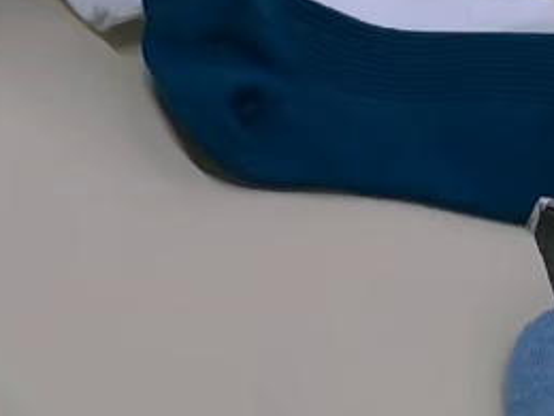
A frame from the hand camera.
**I'd like to know which is nearer the camera: the spot at pixel (327, 276) or the spot at pixel (96, 380).**
The spot at pixel (96, 380)

**depth from camera for the navy sock near (446, 112)**
266 mm

**Give an estimate of the distance between the spot at pixel (113, 146) and the navy sock near (446, 112).**
105 mm

**How far apart, point to point, are the spot at pixel (527, 382) and the spot at pixel (497, 54)?**
119 mm

**Judging from the image, how far is the spot at pixel (327, 276) from the spot at pixel (284, 299)?**
15 mm

**How far is the spot at pixel (527, 382) from where the picture was taken?**
204 mm

**What's the z-distance of the spot at pixel (497, 54) from the camera?**
279 mm

